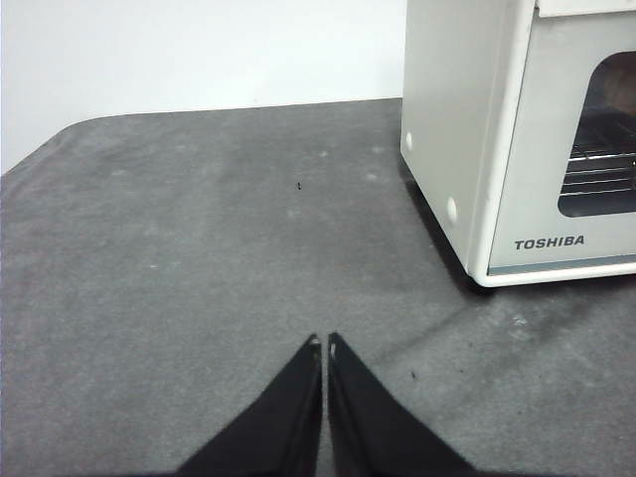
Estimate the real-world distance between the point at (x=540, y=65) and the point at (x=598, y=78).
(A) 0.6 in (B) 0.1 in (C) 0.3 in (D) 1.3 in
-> D
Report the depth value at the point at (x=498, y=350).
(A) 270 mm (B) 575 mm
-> A
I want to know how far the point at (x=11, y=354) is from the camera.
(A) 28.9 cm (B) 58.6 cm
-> A
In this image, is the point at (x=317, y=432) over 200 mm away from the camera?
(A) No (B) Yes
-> A
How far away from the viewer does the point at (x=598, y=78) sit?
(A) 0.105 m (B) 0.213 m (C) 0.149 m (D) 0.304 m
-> B
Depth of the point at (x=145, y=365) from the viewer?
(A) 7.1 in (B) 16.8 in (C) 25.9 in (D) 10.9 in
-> D
